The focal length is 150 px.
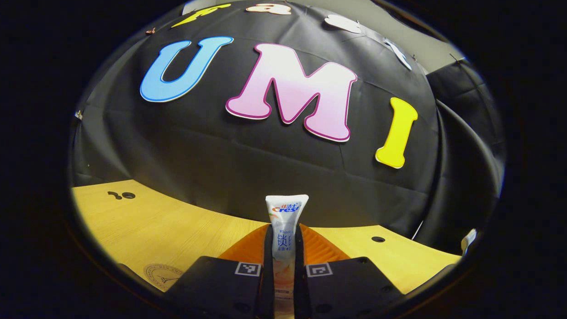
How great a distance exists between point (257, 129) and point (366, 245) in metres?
0.511

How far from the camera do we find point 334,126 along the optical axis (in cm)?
39.4

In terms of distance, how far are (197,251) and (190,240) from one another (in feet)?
0.134

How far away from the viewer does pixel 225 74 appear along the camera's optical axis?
324mm

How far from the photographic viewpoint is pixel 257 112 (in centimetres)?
35.9

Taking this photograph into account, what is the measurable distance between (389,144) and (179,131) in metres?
0.699

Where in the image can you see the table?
(167, 226)

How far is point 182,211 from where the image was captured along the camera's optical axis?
1.129ft

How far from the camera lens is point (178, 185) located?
381mm

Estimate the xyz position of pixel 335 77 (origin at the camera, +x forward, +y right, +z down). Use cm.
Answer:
(37.6, 16.4, -30.0)

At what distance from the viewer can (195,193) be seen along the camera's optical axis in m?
0.393

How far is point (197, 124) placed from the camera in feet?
1.127

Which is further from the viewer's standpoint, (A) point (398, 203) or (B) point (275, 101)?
(A) point (398, 203)

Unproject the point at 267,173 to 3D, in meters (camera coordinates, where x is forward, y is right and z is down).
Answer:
(0.395, -0.043, 0.045)

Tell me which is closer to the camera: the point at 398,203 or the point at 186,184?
the point at 186,184

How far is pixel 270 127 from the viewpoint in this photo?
37.4 cm

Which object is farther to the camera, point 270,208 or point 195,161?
point 195,161

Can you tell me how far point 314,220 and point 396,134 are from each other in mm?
476
